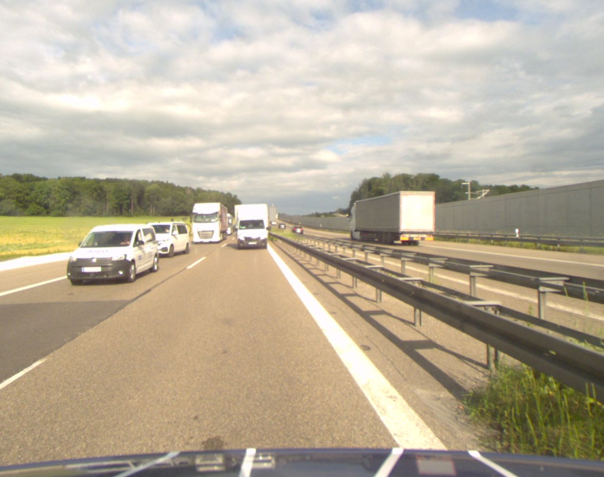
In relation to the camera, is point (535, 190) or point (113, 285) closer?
point (113, 285)

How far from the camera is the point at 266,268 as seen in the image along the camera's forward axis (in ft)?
53.9

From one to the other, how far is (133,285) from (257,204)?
1907 centimetres

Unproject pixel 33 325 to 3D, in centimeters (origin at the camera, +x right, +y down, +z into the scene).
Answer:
(-490, 157, 731)

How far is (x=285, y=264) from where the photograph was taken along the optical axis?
1798 cm

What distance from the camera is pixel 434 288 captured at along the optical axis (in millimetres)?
10669

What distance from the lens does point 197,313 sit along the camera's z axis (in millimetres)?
8185

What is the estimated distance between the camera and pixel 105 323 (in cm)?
740

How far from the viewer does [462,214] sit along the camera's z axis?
52.8 meters

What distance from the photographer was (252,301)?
9.61m

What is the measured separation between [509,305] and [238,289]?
6147 millimetres

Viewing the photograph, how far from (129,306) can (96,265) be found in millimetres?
2984

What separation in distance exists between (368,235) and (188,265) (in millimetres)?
25824

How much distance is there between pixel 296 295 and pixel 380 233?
30.0 meters

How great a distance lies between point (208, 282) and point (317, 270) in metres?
4.39

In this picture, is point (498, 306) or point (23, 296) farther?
point (23, 296)

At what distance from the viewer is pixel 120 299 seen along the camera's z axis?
32.8 feet

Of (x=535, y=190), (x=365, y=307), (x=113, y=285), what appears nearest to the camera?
(x=365, y=307)

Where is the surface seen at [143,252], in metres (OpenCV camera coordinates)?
(-5.22, 0.45, 13.53)

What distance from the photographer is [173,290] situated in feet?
37.4

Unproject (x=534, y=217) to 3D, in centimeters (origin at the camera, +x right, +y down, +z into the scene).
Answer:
(1992, -188, 4085)

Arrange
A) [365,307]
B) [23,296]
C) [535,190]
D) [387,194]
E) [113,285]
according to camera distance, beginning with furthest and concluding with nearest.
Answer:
[535,190] → [387,194] → [113,285] → [23,296] → [365,307]

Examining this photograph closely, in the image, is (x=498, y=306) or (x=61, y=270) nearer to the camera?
(x=498, y=306)
